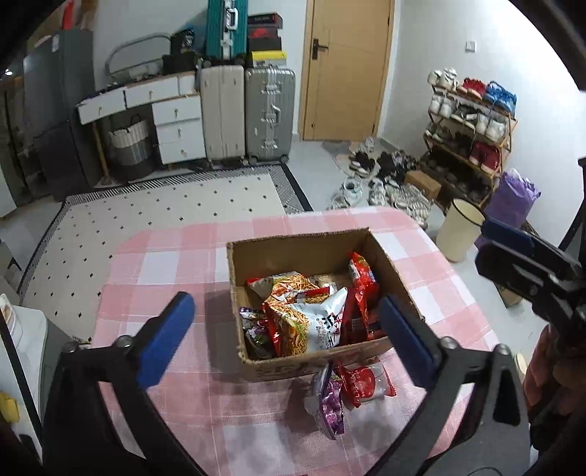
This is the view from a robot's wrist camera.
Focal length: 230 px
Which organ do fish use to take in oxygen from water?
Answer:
Their gills.
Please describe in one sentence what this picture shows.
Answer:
The picture shows a robotic gripper above a table in a room, where an open cardboard box holds several shiny packets and further packets lie beside it.
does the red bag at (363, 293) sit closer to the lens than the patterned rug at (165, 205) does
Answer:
Yep.
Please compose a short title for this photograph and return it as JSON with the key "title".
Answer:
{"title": "Robotic Gripper Above a Box of Packets"}
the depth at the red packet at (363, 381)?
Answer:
Looks like 0.28 m.
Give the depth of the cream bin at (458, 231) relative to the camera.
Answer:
Approximately 1.15 m.
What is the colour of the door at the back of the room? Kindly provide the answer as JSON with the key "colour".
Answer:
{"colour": "light brown"}
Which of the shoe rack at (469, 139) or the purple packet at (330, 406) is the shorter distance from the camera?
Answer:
The purple packet is closer to the camera.
